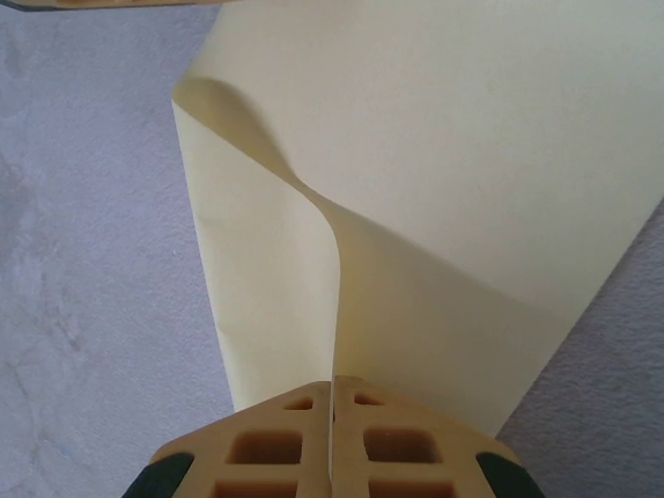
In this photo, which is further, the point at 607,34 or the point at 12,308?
the point at 12,308

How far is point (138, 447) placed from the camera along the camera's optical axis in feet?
0.45

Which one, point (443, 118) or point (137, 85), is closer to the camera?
point (443, 118)

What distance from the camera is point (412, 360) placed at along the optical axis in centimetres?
8.9

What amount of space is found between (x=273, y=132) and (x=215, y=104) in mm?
19

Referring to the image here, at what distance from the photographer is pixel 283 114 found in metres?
0.10

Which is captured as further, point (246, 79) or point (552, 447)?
point (246, 79)

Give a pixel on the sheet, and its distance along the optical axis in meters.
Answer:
(428, 321), 0.087 meters

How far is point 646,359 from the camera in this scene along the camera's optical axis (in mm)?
71

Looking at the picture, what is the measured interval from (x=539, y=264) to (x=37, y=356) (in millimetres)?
170

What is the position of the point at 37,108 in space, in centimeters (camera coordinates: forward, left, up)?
(15.2, 10.0, 4.8)

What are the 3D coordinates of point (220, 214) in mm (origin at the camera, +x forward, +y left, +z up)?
(112, 27, 8)

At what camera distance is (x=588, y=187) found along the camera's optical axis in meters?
0.07

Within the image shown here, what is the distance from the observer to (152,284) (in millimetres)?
129

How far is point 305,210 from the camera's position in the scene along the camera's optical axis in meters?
0.10

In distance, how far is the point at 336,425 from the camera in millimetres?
72

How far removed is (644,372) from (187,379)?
10.4cm

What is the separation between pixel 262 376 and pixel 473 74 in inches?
3.16
